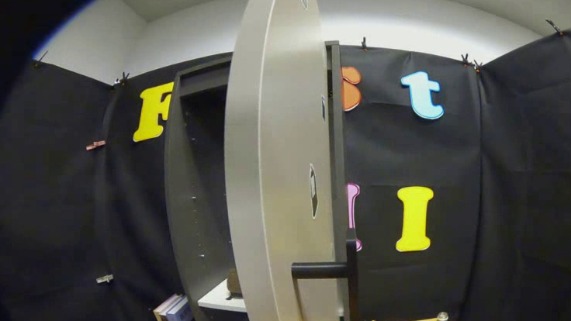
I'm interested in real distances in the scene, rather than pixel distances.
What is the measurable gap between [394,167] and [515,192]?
1.346 ft

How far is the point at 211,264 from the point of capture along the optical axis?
58.8cm

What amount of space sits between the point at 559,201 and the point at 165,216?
1.293m

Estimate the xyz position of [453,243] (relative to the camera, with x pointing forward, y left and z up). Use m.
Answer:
(0.658, -0.547, -0.299)

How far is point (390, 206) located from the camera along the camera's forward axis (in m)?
0.720

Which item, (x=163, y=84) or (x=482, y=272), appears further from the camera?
(x=163, y=84)

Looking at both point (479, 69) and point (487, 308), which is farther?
point (479, 69)

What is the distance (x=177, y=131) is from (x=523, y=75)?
1.024 metres

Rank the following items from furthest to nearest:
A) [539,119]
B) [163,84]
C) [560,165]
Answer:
[163,84]
[539,119]
[560,165]

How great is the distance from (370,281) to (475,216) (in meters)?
0.450

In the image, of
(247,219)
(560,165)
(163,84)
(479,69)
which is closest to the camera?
(247,219)

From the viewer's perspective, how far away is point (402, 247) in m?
0.691

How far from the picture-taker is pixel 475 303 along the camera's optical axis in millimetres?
568

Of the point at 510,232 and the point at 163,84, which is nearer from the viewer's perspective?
the point at 510,232

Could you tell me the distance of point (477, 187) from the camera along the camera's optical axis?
2.216 ft

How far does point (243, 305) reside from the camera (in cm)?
45.1

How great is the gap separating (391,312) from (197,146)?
84.9 cm

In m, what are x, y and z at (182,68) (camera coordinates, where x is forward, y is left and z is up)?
(0.984, 0.469, 0.477)

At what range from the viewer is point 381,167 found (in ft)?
2.444

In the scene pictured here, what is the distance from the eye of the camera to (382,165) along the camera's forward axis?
74.6cm

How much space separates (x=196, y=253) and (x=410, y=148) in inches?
27.68

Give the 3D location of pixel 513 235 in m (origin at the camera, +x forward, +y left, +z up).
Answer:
(0.505, -0.681, -0.224)

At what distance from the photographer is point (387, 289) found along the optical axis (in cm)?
67.5
